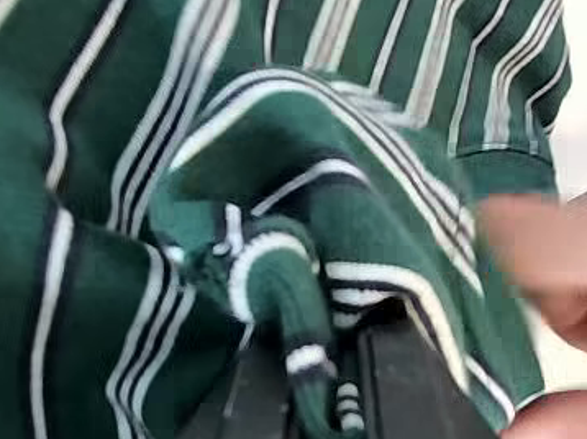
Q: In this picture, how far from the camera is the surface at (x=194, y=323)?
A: about 9.6 centimeters
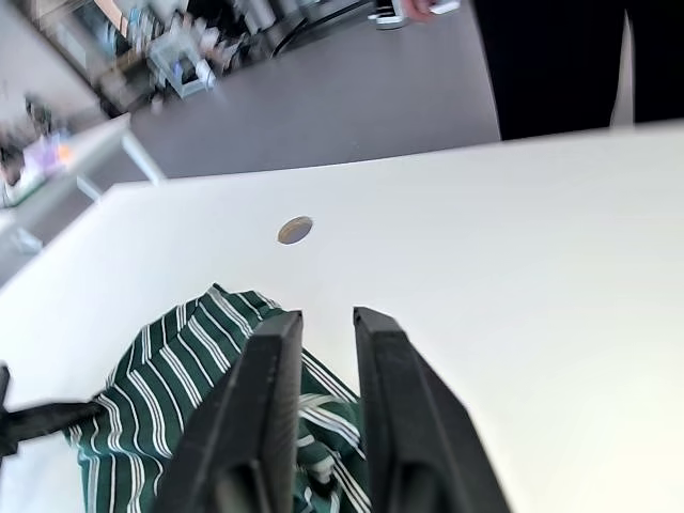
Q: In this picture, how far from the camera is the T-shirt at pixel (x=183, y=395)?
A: about 29.3 centimeters
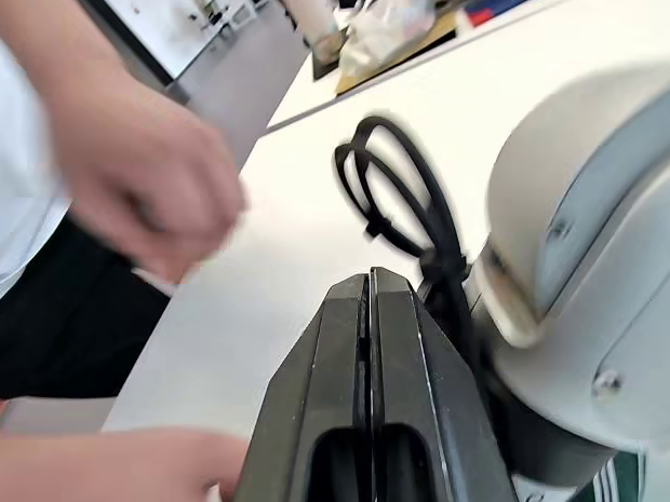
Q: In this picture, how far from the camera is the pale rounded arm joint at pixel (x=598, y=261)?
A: about 6.8 centimeters
